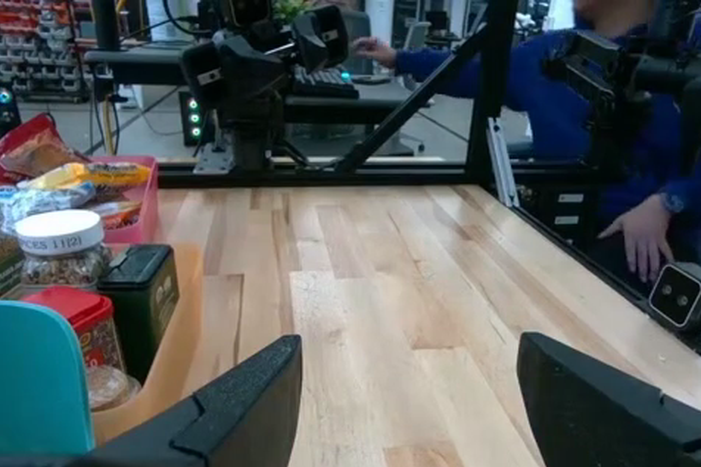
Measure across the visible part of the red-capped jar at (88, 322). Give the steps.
Actual size ≈ 5.6 cm
Opposite edges: (54, 285), (123, 360)
Size in pixels = √((123 - 54)² + (360 - 285)²) = 102 px
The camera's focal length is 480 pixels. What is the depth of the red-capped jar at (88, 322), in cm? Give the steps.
Depth = focal length × actual size / size in pixels = 480 × 5.6 / 102 = 26.4 cm
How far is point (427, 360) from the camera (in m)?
0.363
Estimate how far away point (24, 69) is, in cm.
486.0
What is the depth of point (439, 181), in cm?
77.6
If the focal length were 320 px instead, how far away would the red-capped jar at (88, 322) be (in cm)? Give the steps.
Depth = focal length × actual size / size in pixels = 320 × 5.6 / 102 = 17.6 cm
